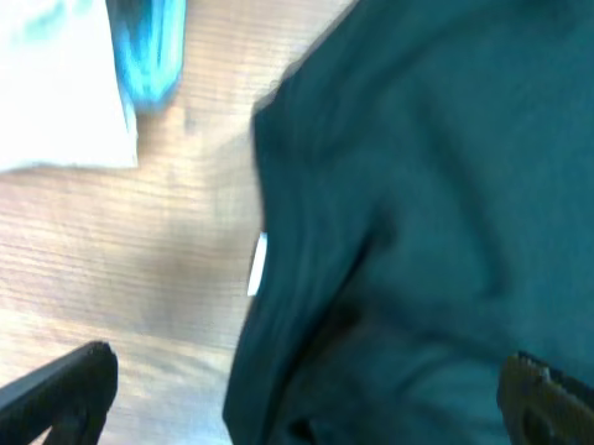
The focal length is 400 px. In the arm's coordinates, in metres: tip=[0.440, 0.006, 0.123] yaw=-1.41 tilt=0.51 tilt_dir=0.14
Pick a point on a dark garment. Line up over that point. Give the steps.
Dark garment: pixel (480, 130)
Going straight down, the gripper lands at: (306, 297)
Error right in the image: about 0.094 m
Error up in the image: about 0.092 m
Image right, in the arm's axes = (cos(yaw), sin(yaw)) = (cos(-1.41), sin(-1.41)) = (0.160, -0.987)
Image up, in the arm's axes = (-sin(yaw), cos(yaw)) = (0.987, 0.160)
Move = error right * image right + error up * image up = 0.094 * (0.160, -0.987) + 0.092 * (0.987, 0.160) = (0.106, -0.078) m
Target = tip + move = (0.440, 0.006) + (0.106, -0.078) = (0.546, -0.072) m
Distance to move = sqrt(0.106^2 + (-0.078)^2) = 0.132 m
Lined up to begin with (within 0.02 m)? 0.132 >= 0.02, so no
